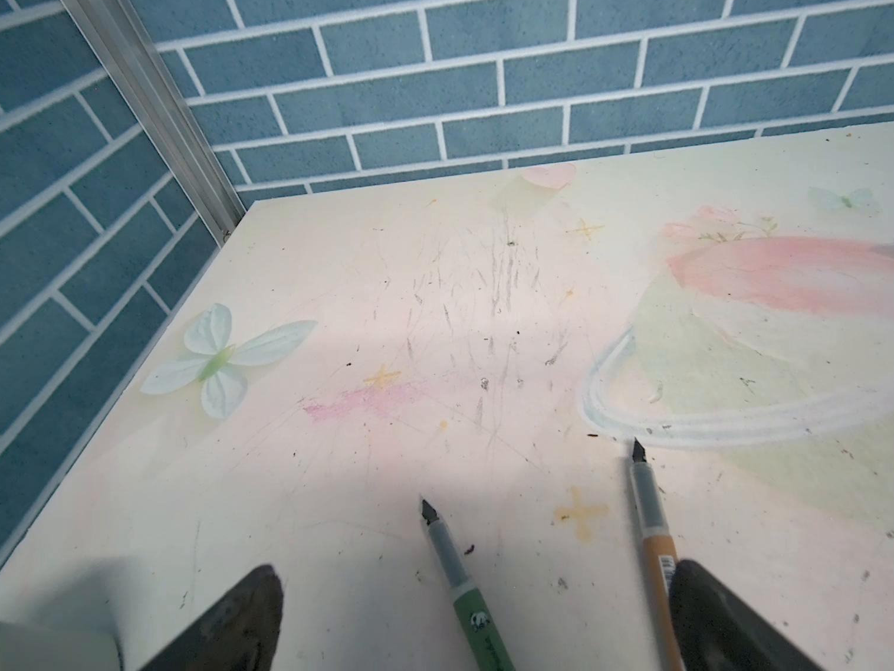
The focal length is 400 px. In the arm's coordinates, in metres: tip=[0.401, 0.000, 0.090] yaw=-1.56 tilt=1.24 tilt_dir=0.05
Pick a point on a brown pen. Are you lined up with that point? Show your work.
Brown pen: at (653, 546)
Going straight down, the gripper lands at: (489, 646)
Offset right in the picture ≈ 0.068 m
Offset up in the picture ≈ 0.029 m
Picture right, in the arm's axes = (cos(yaw), sin(yaw)) = (cos(-1.56), sin(-1.56)) = (0.011, -1.000)
Picture up, in the arm's axes = (-sin(yaw), cos(yaw)) = (1.000, 0.011)
Move = offset right · picture right + offset up · picture up = 0.068 · (0.011, -1.000) + 0.029 · (1.000, 0.011) = (0.030, -0.068) m
Goal = tip + move = (0.401, 0.000) + (0.030, -0.068) = (0.431, -0.068) m
Length of the move = √(0.030² + (-0.068)²) = 0.074 m
Lined up (within 0.02 m)? 0.074 ≥ 0.02, so no
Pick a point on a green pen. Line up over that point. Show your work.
Green pen: at (464, 589)
Going straight down, the gripper lands at: (489, 646)
Offset right in the picture ≈ -0.010 m
Offset up in the picture ≈ 0.018 m
Picture right, in the arm's axes = (cos(yaw), sin(yaw)) = (cos(-1.56), sin(-1.56)) = (0.011, -1.000)
Picture up, in the arm's axes = (-sin(yaw), cos(yaw)) = (1.000, 0.011)
Move = offset right · picture right + offset up · picture up = -0.010 · (0.011, -1.000) + 0.018 · (1.000, 0.011) = (0.018, 0.010) m
Goal = tip + move = (0.401, 0.000) + (0.018, 0.010) = (0.419, 0.010) m
Length of the move = √(0.018² + 0.010²) = 0.021 m
Lined up to begin with (within 0.02 m)? 0.021 ≥ 0.02, so no
